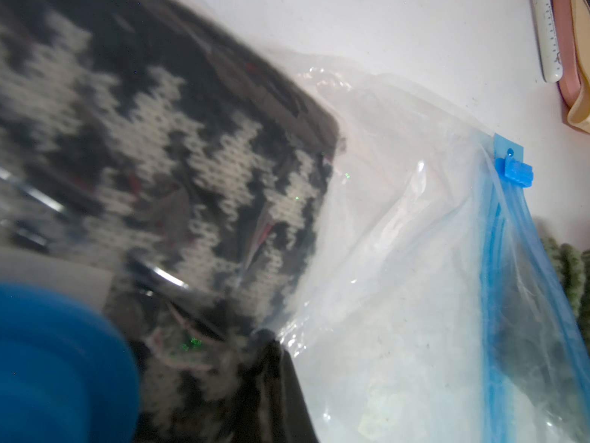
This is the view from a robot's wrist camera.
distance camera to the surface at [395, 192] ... 13.8 cm
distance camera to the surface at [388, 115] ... 14.5 cm
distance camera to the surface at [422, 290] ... 14.6 cm
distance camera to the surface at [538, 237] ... 21.5 cm
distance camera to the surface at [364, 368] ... 12.4 cm
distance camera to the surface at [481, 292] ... 17.3 cm
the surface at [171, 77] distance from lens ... 6.0 cm
